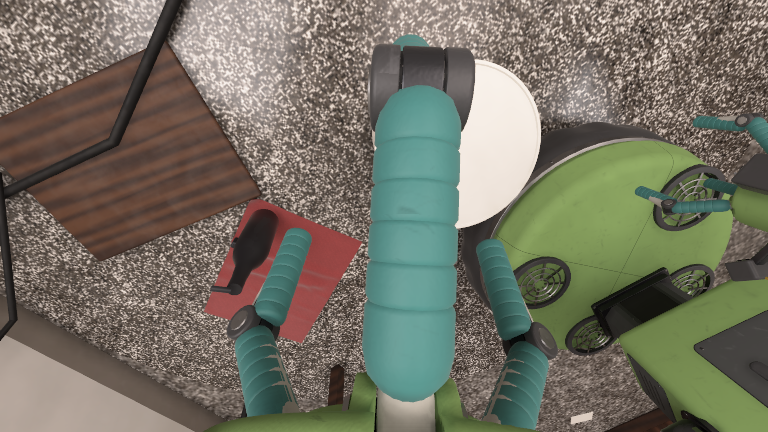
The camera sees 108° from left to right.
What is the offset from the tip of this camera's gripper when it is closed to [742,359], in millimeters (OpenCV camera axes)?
(423, 181, 209)

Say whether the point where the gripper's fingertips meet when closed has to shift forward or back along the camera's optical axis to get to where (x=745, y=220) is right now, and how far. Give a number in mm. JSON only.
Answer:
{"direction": "forward", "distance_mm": 168}

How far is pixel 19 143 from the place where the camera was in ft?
2.01

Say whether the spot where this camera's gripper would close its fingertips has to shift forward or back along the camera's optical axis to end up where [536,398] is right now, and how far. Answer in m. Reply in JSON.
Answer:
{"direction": "back", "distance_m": 0.041}

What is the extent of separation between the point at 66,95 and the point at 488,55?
89.9cm

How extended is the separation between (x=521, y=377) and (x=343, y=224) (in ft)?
2.31

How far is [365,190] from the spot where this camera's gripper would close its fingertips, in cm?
61.8

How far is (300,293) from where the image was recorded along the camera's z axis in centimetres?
86.1

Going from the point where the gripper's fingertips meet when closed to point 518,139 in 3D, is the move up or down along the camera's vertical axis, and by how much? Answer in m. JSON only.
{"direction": "up", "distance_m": 0.121}

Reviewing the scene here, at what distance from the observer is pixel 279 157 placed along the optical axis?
68.9 cm

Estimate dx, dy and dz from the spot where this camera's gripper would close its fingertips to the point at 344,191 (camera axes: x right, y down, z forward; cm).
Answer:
(-10.9, -5.5, 60.9)

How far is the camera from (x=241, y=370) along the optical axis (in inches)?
3.77

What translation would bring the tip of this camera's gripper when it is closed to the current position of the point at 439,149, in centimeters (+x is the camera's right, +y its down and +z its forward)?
(0.2, -0.1, -9.1)

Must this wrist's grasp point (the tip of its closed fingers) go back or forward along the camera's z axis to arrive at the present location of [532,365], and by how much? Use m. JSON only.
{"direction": "back", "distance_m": 0.031}

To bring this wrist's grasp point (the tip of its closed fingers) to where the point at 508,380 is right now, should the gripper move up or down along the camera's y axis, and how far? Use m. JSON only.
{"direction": "down", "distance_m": 0.063}

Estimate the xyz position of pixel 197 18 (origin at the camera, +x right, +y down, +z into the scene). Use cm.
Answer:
(-37.0, -39.2, 56.3)

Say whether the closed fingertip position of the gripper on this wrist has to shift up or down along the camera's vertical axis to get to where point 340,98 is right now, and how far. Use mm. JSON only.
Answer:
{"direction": "up", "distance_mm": 259}

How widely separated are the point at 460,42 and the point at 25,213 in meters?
1.11

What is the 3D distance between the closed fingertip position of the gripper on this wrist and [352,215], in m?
0.65

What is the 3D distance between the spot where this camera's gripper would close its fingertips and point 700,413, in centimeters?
47.8
